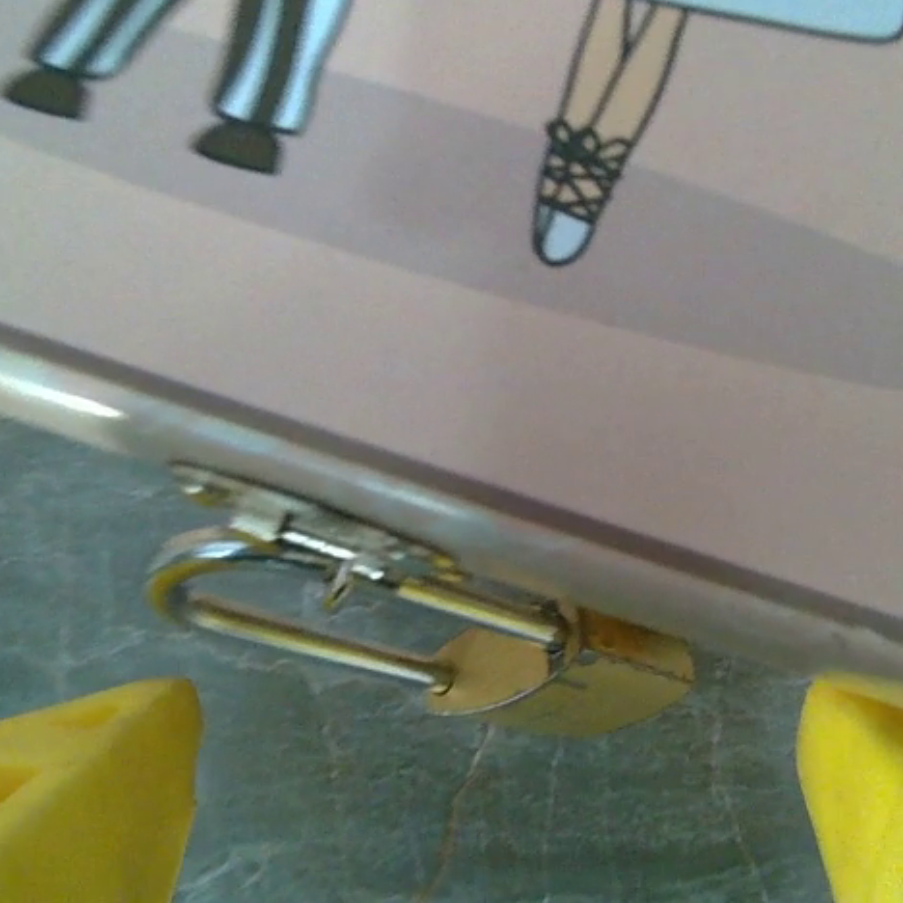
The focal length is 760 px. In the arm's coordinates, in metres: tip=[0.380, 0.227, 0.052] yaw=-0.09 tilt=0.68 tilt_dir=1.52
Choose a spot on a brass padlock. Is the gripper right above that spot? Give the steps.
Brass padlock: pixel (550, 676)
Where the gripper would land: (503, 713)
Gap right in the picture ≈ 0.006 m
Gap up in the picture ≈ 0.005 m
Picture right, in the arm's axes = (cos(yaw), sin(yaw)) = (cos(-0.09), sin(-0.09)) = (0.996, -0.090)
Picture up, in the arm's axes = (-sin(yaw), cos(yaw)) = (0.090, 0.996)
Move = gap right × picture right + gap up × picture up = 0.006 × (0.996, -0.090) + 0.005 × (0.090, 0.996) = (0.006, 0.004) m
Goal = tip + move = (0.380, 0.227) + (0.006, 0.004) = (0.386, 0.231) m
Distance to move = √(0.006² + 0.004²) = 0.007 m
Lined up (within 0.02 m)? 0.007 < 0.02, so yes
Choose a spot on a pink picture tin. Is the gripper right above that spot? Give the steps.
Pink picture tin: pixel (647, 363)
Where the gripper would land: (503, 713)
Gap right in the picture ≈ 0.011 m
Gap up in the picture ≈ 0.029 m
Picture right, in the arm's axes = (cos(yaw), sin(yaw)) = (cos(-0.09), sin(-0.09)) = (0.996, -0.090)
Picture up, in the arm's axes = (-sin(yaw), cos(yaw)) = (0.090, 0.996)
Move = gap right × picture right + gap up × picture up = 0.011 × (0.996, -0.090) + 0.029 × (0.090, 0.996) = (0.014, 0.028) m
Goal = tip + move = (0.380, 0.227) + (0.014, 0.028) = (0.394, 0.255) m
Distance to move = √(0.014² + 0.028²) = 0.031 m
Lined up (within 0.02 m)? 0.031 ≥ 0.02, so no
